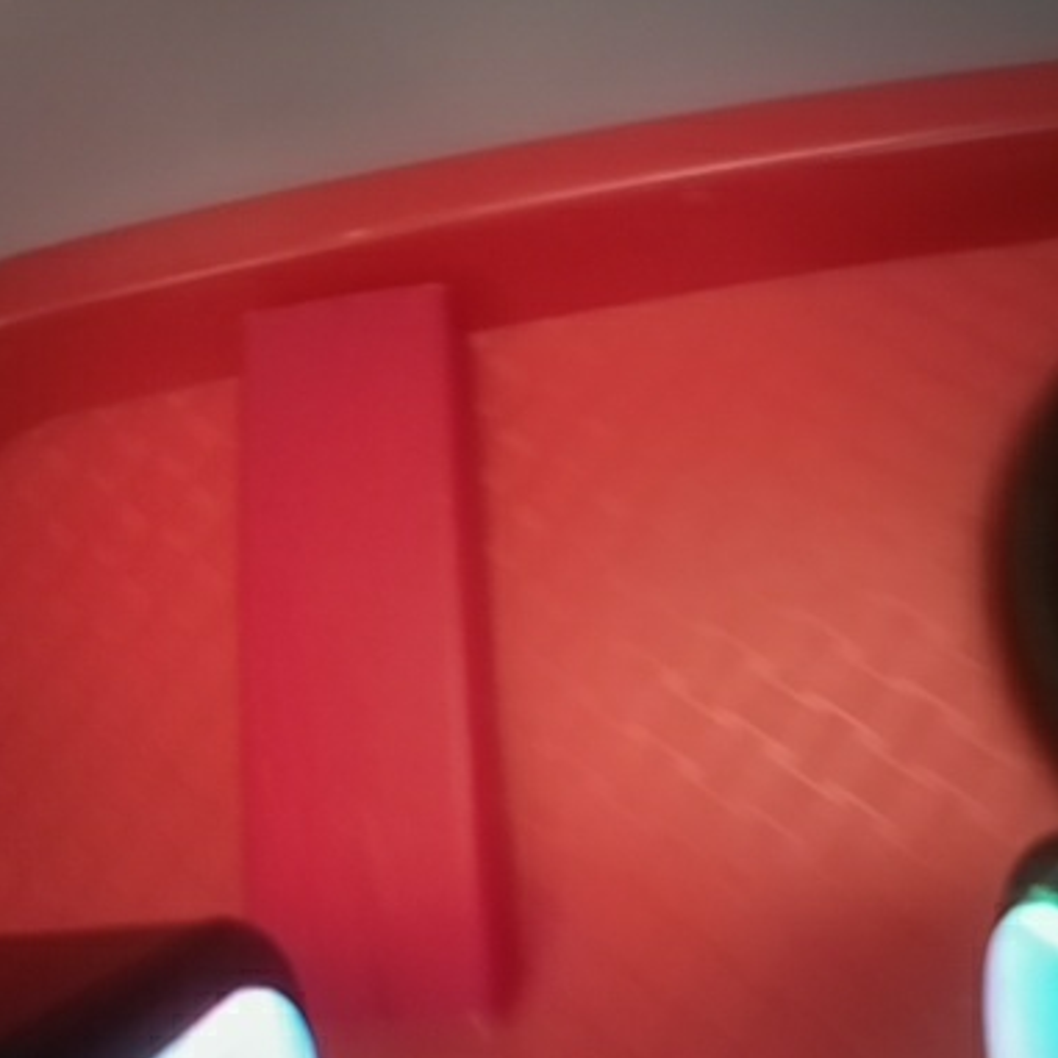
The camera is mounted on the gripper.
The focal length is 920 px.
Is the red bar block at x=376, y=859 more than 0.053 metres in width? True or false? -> false
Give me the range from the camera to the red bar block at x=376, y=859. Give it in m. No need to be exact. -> It's 0.10 metres away.
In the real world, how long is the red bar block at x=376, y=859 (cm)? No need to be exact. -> I make the red bar block at x=376, y=859 about 9 centimetres.
